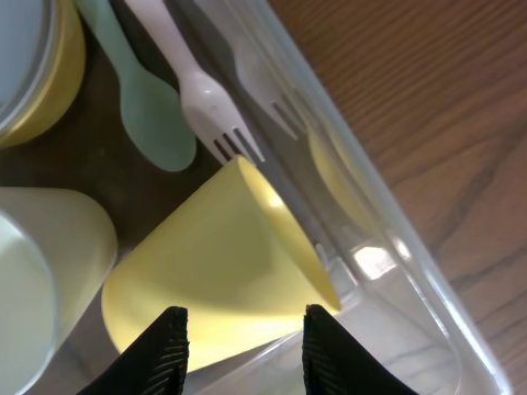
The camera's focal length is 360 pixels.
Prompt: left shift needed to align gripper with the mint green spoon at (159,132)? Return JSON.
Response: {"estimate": true}

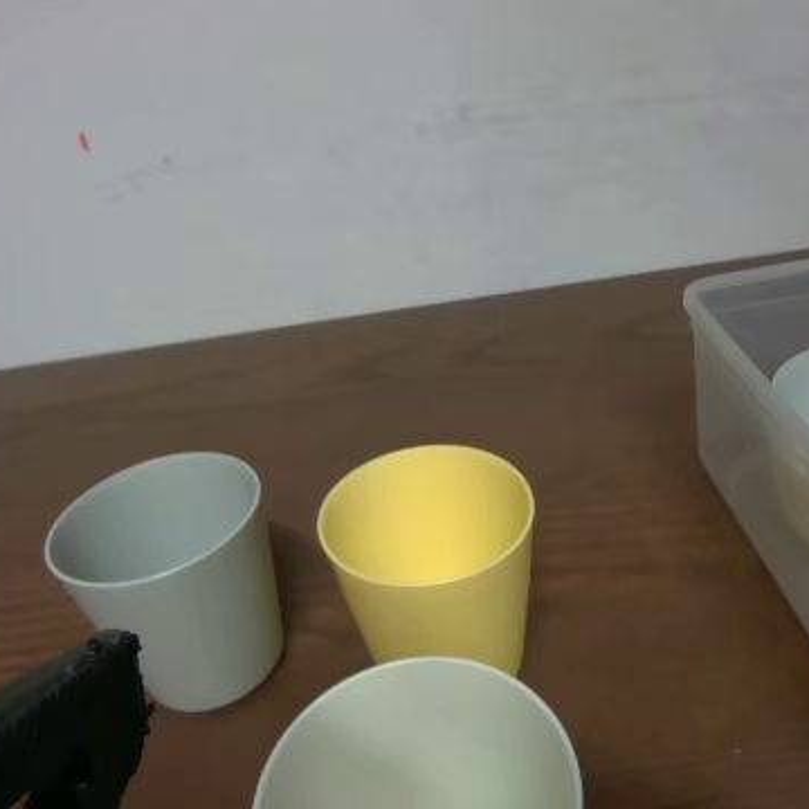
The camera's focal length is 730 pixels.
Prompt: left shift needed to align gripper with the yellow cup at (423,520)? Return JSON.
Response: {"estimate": true}

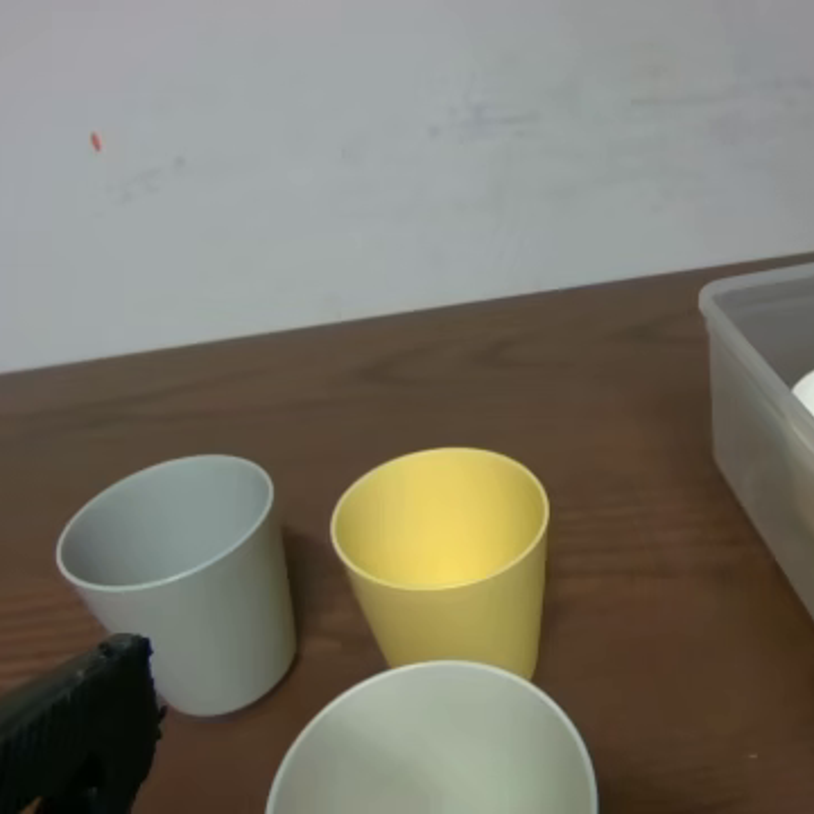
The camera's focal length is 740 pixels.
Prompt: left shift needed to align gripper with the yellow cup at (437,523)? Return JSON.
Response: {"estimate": true}

